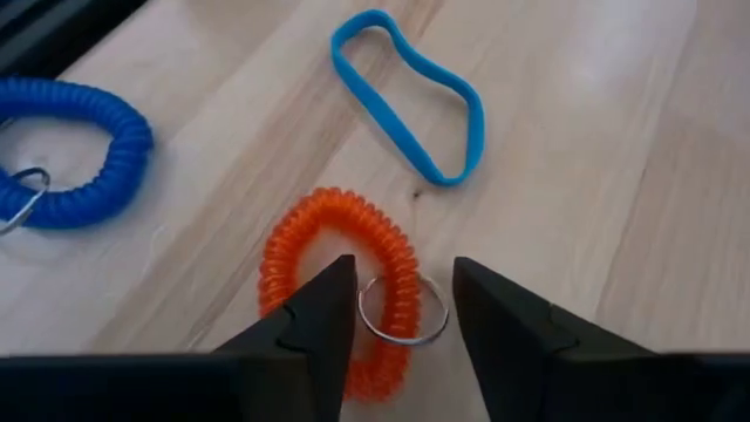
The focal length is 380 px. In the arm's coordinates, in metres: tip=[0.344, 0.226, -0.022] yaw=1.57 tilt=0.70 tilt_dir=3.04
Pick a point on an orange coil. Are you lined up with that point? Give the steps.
Orange coil: pixel (402, 300)
Where the gripper would land if lowered straight down: (411, 274)
Error right in the picture ~ -0.005 m
Error up in the picture ~ -0.009 m
Picture right, in the arm's axes = (cos(yaw), sin(yaw)) = (cos(1.57), sin(1.57)) = (0.001, 1.000)
Picture up, in the arm's axes = (-sin(yaw), cos(yaw)) = (-1.000, 0.001)
Move = error right * picture right + error up * picture up = -0.005 * (0.001, 1.000) + (-0.009) * (-1.000, 0.001) = (0.009, -0.005) m
New position = tip + move = (0.344, 0.226) + (0.009, -0.005) = (0.353, 0.221) m
Distance to move = sqrt(0.009**2 + (-0.005)**2) = 0.010 m
Lined up (within 0.02 m)? 0.010 < 0.02, so yes
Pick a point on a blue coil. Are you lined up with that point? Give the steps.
Blue coil: pixel (70, 154)
Where the gripper would land if lowered straight down: (411, 274)
Error right in the picture ~ -0.095 m
Error up in the picture ~ 0.029 m
Picture right, in the arm's axes = (cos(yaw), sin(yaw)) = (cos(1.57), sin(1.57)) = (0.001, 1.000)
Picture up, in the arm's axes = (-sin(yaw), cos(yaw)) = (-1.000, 0.001)
Move = error right * picture right + error up * picture up = -0.095 * (0.001, 1.000) + 0.029 * (-1.000, 0.001) = (-0.029, -0.095) m
New position = tip + move = (0.344, 0.226) + (-0.029, -0.095) = (0.315, 0.131) m
Distance to move = sqrt((-0.029)**2 + (-0.095)**2) = 0.099 m
Lined up (within 0.02 m)? 0.099 >= 0.02, so no
